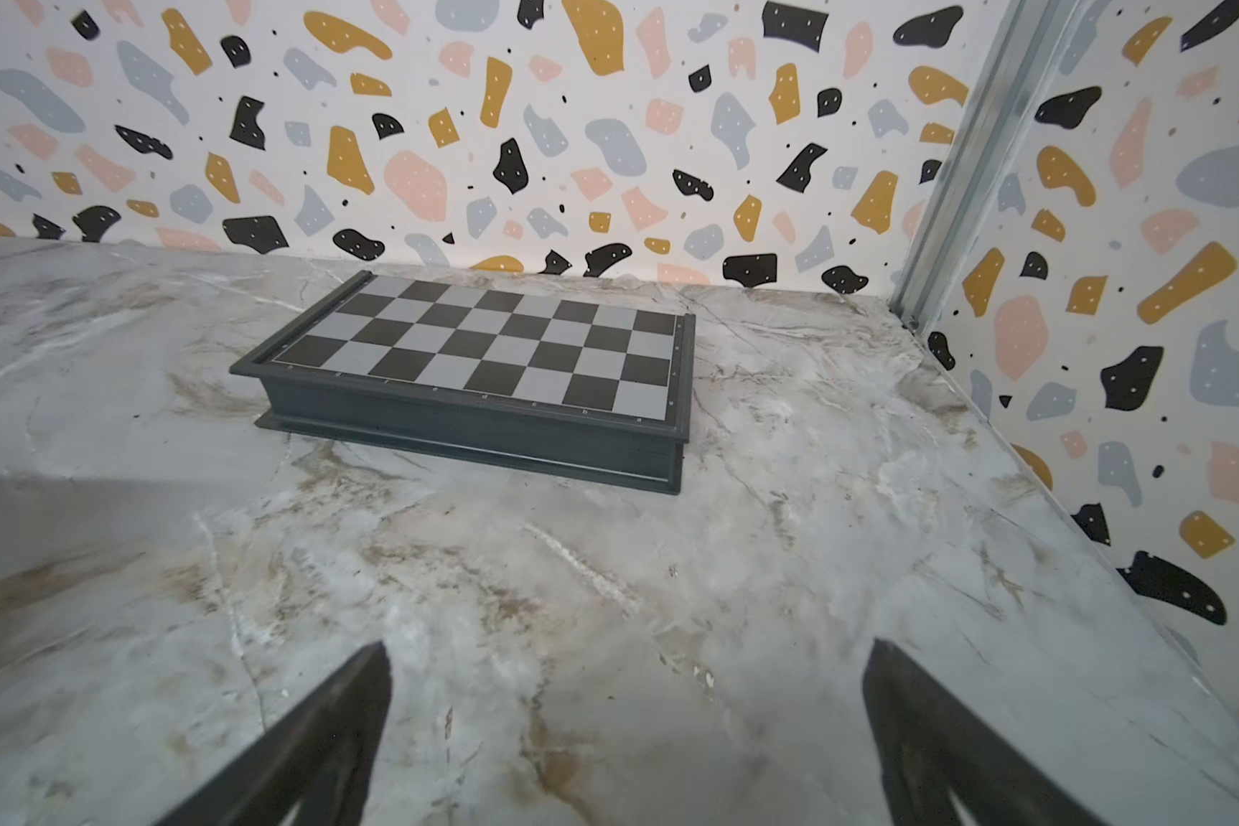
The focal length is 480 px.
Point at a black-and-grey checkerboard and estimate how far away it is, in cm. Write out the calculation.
Position in the image: (431, 334)
Edges: (318, 320), (677, 369)
Size in the image = √((677 - 318)² + (369 - 320)²) = 362 px
True size ≈ 22.5 cm
Depth = focal length × true size / size in the image = 480 × 22.5 / 362 = 29.8 cm
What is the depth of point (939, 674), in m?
0.198
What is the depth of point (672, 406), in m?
0.258
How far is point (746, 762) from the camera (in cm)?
17.0
